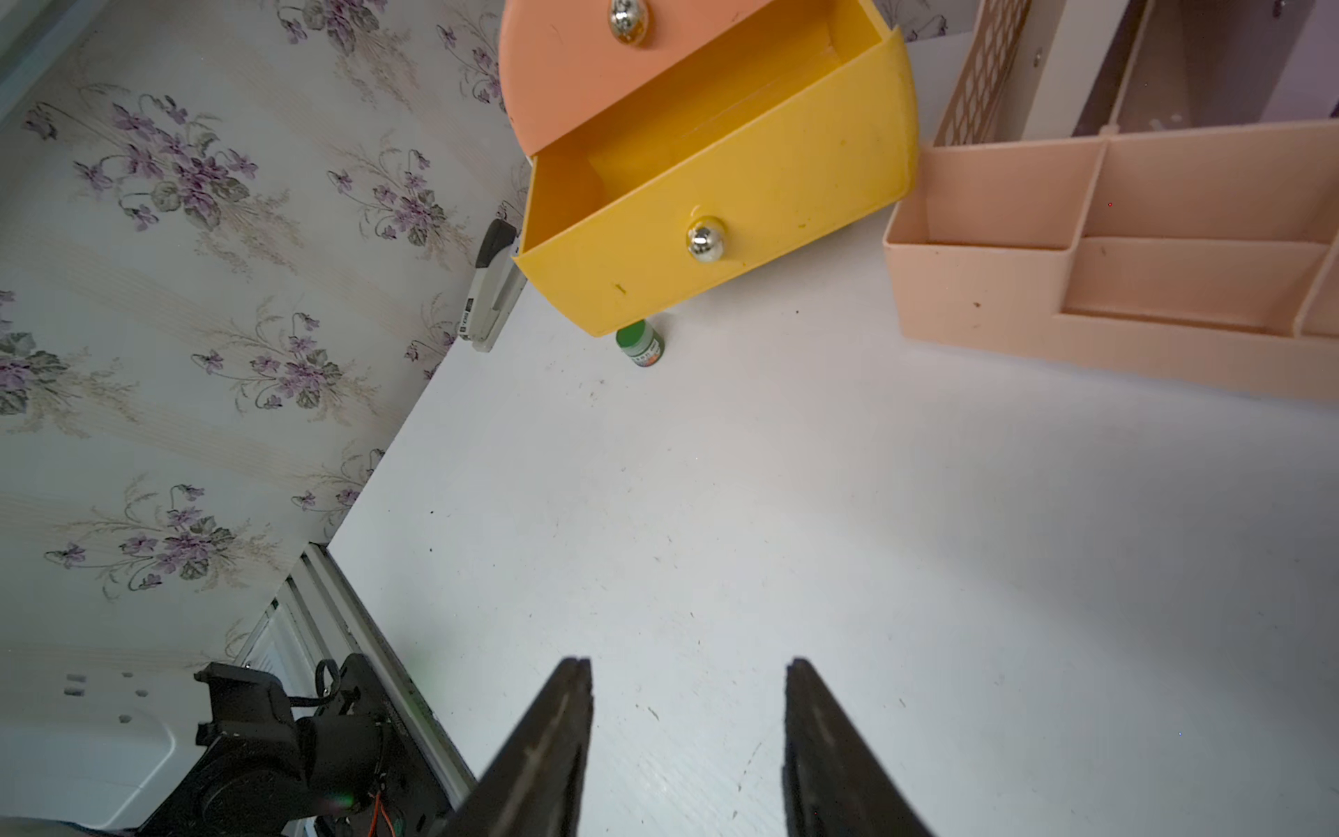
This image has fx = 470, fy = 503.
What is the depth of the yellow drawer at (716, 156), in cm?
24.4
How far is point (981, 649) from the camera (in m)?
0.24
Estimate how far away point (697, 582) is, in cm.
33.0
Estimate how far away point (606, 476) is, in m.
0.41
